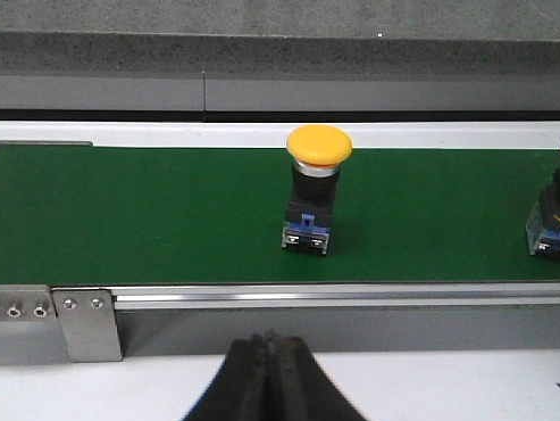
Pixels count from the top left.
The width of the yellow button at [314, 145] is 37mm.
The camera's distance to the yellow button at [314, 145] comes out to 322mm.
